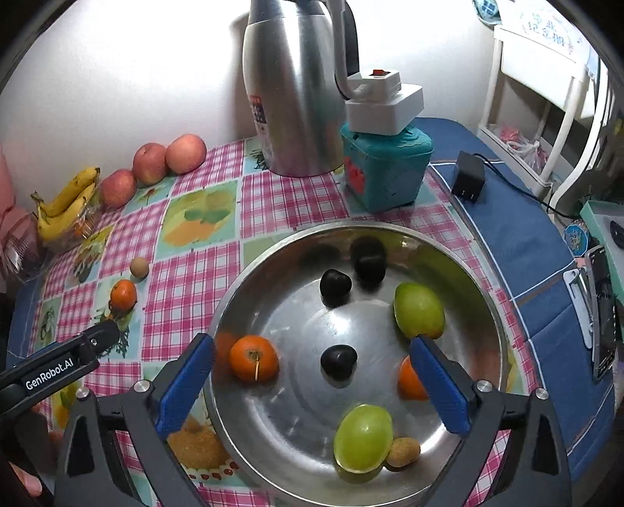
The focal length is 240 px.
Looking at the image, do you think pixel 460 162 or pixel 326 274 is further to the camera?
pixel 460 162

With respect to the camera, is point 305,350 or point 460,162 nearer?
point 305,350

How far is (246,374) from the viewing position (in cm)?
15.6

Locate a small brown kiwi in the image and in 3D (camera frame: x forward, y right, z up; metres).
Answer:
[403, 451], at (0.119, 0.063, -0.125)

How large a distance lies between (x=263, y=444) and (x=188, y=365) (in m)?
0.107

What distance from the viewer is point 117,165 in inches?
13.41

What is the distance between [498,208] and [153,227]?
480mm

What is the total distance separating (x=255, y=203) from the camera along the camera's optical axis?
0.280 m

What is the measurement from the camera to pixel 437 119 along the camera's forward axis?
39.0cm

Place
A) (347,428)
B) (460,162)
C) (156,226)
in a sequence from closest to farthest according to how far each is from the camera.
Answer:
(347,428), (460,162), (156,226)

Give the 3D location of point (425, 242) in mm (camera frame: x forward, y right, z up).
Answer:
(190, 100, 22)

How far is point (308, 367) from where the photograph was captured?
18.0cm

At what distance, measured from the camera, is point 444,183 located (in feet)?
0.907

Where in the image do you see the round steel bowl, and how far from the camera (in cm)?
[469, 312], 16.8 cm

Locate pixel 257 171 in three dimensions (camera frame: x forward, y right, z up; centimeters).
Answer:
(32.4, -7.8, 14.1)

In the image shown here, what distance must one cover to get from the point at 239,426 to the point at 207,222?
0.231 m

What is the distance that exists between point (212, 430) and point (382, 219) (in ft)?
0.877

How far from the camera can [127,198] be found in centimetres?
33.5

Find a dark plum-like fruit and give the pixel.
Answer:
(338, 360)

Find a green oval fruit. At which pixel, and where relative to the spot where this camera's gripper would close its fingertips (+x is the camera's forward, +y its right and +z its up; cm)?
[362,436], offset (-1.1, 3.1, -6.7)

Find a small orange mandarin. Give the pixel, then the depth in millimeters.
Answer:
[254,358], 156 millimeters

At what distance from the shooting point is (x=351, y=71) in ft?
0.524
